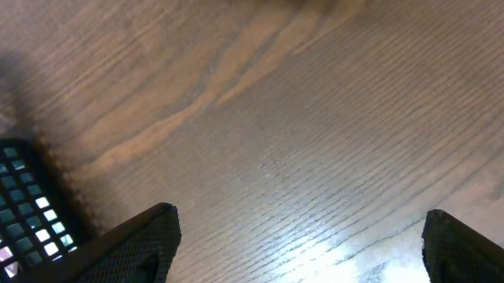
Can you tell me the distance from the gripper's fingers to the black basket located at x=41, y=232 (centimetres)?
25.0 centimetres

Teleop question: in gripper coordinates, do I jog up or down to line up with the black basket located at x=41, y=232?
down

